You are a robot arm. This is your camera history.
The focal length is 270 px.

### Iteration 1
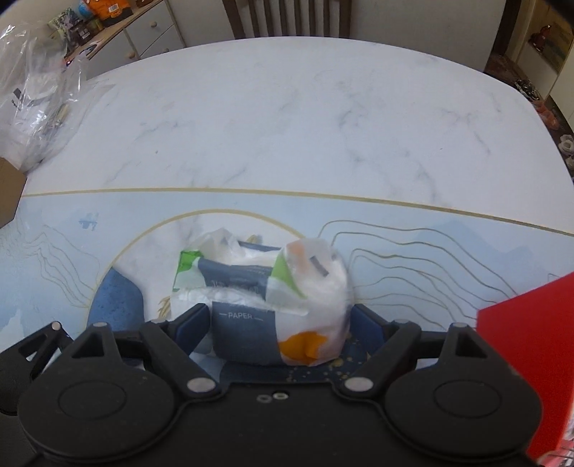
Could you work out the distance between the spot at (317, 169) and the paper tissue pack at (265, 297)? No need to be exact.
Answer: 6 inches

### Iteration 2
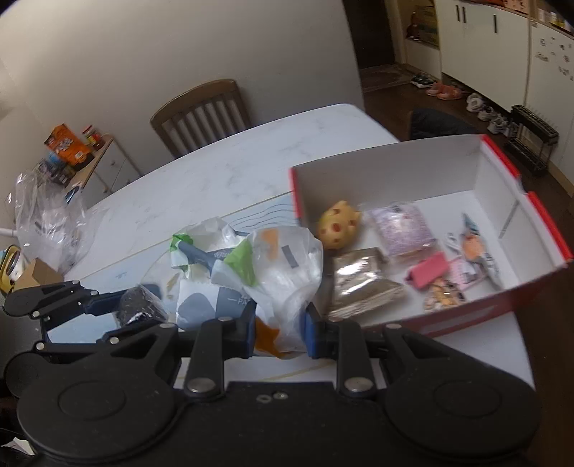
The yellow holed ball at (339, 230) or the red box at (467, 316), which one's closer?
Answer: the red box
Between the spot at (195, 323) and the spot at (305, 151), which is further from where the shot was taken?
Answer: the spot at (305, 151)
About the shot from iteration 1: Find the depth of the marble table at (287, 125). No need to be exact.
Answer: 10 inches
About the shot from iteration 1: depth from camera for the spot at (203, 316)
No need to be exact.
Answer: 5 inches
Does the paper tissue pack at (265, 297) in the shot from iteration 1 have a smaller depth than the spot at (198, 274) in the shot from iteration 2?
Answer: yes
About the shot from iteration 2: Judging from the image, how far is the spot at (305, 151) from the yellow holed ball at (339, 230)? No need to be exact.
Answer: 10 inches
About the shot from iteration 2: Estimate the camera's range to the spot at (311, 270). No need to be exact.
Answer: 5 inches
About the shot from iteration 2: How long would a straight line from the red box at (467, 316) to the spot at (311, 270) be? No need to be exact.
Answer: 7 inches
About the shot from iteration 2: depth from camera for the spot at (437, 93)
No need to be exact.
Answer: 71 inches
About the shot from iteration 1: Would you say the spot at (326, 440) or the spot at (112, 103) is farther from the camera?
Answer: the spot at (112, 103)
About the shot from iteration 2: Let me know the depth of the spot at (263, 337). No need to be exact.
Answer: 5 inches
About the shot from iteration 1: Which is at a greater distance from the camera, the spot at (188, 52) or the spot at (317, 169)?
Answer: the spot at (188, 52)
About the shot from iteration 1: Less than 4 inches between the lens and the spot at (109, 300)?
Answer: no
